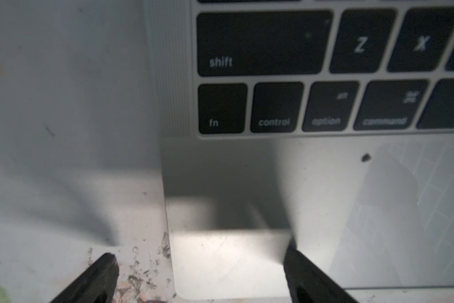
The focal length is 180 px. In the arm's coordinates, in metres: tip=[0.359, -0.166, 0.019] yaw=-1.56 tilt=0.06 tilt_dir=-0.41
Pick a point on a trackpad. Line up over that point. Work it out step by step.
Trackpad: at (413, 216)
Spot straight below the gripper: (201, 251)
Error right in the image ≈ 0.098 m
Error up in the image ≈ 0.024 m
Image right, in the arm's axes = (cos(yaw), sin(yaw)) = (cos(-1.56), sin(-1.56)) = (0.011, -1.000)
Image up, in the arm's axes = (-sin(yaw), cos(yaw)) = (1.000, 0.011)
Move = error right × image right + error up × image up = 0.098 × (0.011, -1.000) + 0.024 × (1.000, 0.011) = (0.025, -0.098) m
New position = tip + move = (0.359, -0.166) + (0.025, -0.098) = (0.384, -0.264) m
Distance to move = √(0.025² + (-0.098)²) = 0.101 m
Lined up already (within 0.02 m)? 0.101 ≥ 0.02, so no
